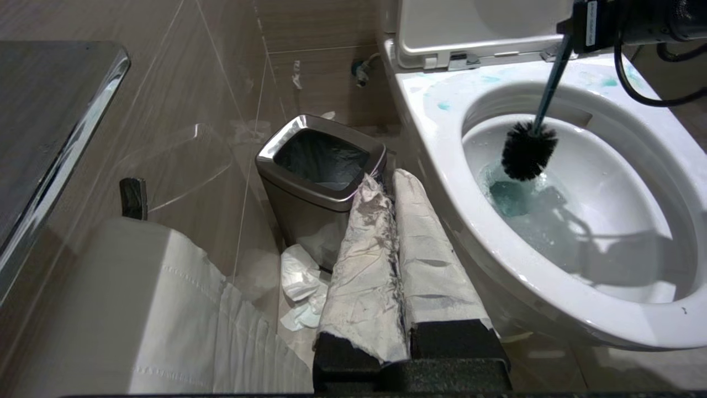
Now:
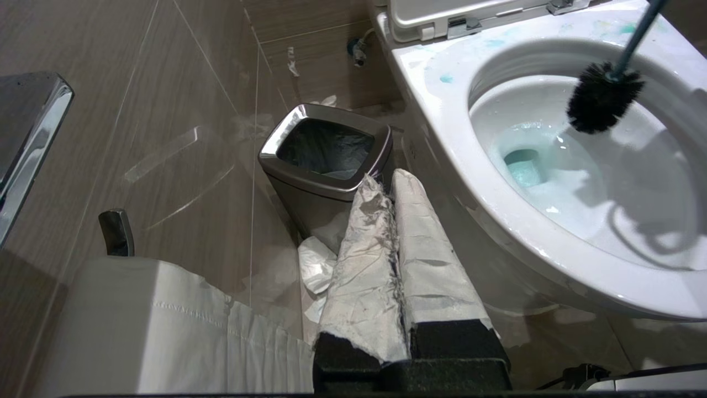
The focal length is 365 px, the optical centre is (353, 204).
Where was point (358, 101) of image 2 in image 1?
[355, 120]
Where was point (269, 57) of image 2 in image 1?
[276, 67]
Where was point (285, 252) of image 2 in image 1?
[268, 257]
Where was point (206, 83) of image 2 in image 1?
[216, 82]
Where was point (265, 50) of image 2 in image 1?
[273, 60]
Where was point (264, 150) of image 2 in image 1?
[261, 154]
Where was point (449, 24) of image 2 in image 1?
[451, 57]
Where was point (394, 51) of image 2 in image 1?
[397, 75]
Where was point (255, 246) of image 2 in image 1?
[242, 245]
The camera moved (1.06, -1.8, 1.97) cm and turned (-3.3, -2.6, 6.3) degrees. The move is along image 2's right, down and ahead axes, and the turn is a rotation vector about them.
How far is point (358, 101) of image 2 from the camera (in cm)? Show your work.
Match in image 1: (355, 120)
Lens distortion: small
Corrected for the turn = (355, 120) rotated by (3.3, 2.6, -6.3) degrees = (361, 97)
Disparity in y = 97 - 101 = -4 px, too small to triangulate
Depth by eye ~ 114.2 cm
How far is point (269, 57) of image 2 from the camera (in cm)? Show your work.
Match in image 1: (276, 67)
Lens distortion: small
Corrected for the turn = (276, 67) rotated by (3.3, 2.6, -6.3) degrees = (276, 53)
Disparity in x = 276 - 269 = 7 px, too small to triangulate
Depth by eye ~ 97.3 cm
